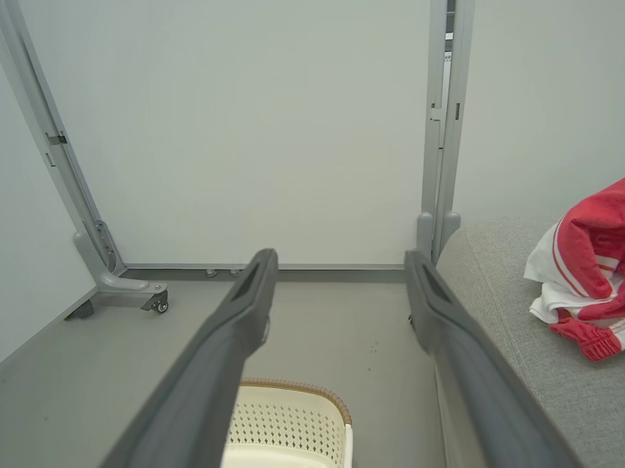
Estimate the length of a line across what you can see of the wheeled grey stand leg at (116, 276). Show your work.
Real size ≈ 28.1 cm
Opposite edges: (81, 254), (167, 309)
Apparent size = √((167 - 81)² + (309 - 254)²) = 102 px
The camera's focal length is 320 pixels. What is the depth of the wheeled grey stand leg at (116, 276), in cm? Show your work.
Depth = focal length × real size / apparent size = 320 × 28.1 / 102 = 88.2 cm
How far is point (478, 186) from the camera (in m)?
0.780
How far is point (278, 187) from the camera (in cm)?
85.4
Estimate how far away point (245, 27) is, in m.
0.693
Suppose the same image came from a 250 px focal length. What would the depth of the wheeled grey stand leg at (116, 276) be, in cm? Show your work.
Depth = focal length × real size / apparent size = 250 × 28.1 / 102 = 68.9 cm
